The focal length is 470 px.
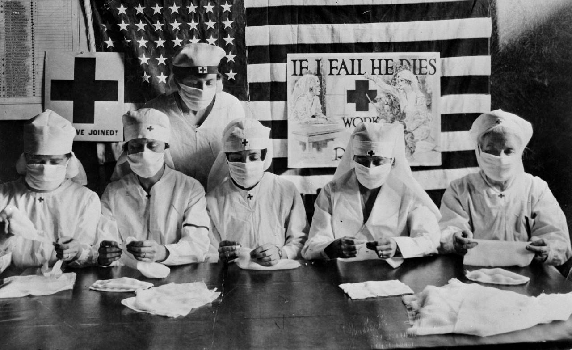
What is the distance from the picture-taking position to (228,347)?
2.14 metres

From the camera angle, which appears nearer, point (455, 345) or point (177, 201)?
point (455, 345)

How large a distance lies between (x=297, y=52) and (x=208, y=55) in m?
0.58

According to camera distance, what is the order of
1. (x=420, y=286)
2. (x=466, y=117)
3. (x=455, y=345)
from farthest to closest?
(x=466, y=117) → (x=420, y=286) → (x=455, y=345)

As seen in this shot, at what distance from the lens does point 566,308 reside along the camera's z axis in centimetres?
251

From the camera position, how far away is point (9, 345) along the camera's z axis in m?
2.17

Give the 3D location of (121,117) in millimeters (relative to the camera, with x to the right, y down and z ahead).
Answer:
(-1053, -367, 2996)

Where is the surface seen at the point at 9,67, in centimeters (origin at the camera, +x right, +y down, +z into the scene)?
(-177, -69, 299)

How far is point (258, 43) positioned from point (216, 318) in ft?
5.64

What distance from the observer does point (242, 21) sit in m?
3.02

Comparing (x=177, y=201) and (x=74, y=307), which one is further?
(x=177, y=201)

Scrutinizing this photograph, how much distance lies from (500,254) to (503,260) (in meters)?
0.04

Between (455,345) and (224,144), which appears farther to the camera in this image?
(224,144)

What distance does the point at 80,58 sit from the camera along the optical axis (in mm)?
2986

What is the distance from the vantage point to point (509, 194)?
3031 mm

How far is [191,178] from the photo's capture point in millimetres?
3025

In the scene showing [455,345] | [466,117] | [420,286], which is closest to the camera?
[455,345]

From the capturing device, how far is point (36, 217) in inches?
113

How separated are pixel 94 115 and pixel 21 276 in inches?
41.8

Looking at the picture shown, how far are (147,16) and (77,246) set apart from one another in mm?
1506

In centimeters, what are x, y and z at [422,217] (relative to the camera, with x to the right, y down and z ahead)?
(87, 27, 298)

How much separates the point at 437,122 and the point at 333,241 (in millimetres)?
1061

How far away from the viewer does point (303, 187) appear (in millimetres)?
3086
